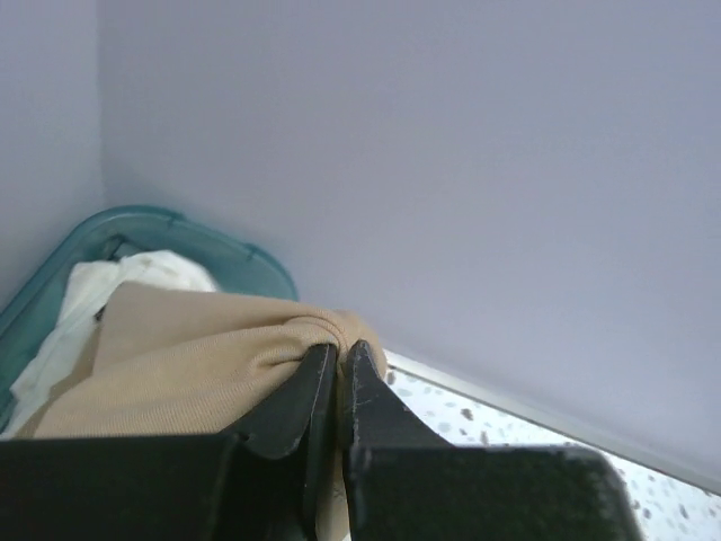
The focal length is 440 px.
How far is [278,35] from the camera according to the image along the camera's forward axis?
32.4 centimetres

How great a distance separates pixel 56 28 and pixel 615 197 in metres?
0.452

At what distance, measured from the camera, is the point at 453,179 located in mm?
394

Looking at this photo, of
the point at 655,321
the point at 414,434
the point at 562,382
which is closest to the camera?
the point at 414,434

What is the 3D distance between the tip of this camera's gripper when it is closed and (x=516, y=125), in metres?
0.272

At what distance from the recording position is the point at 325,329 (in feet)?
0.441

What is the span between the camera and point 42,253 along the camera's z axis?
1.392 feet

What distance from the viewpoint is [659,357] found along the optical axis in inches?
21.16

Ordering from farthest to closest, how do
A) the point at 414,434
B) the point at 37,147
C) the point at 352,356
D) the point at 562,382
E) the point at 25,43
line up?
1. the point at 562,382
2. the point at 37,147
3. the point at 25,43
4. the point at 352,356
5. the point at 414,434

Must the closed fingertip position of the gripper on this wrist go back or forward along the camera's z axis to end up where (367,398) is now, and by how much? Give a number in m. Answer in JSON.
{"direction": "back", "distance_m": 0.057}

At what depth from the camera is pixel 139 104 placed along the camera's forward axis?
397 mm

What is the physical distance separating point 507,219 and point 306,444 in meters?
0.387

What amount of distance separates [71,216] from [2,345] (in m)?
0.142

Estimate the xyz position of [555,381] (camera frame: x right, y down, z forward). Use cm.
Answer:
(27.0, 15.4, 62.7)

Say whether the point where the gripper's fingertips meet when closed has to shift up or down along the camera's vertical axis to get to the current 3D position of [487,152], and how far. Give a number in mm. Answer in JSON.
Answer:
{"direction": "up", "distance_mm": 126}

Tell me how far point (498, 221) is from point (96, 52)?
382 millimetres

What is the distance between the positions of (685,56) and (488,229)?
19.7 cm

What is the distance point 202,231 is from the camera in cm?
51.3

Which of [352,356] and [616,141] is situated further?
[616,141]

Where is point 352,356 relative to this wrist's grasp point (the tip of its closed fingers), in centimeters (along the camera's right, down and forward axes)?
(0.4, -0.2, -2.9)

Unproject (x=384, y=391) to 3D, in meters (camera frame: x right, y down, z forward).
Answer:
(0.004, 0.026, 0.096)

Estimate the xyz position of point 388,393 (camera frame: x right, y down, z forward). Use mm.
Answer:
(4, 26, 94)

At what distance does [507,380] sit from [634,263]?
28.3 cm

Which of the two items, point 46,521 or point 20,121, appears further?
point 20,121

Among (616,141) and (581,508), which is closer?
(581,508)

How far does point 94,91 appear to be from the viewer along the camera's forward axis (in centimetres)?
38.9

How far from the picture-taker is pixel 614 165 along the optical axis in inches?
13.94
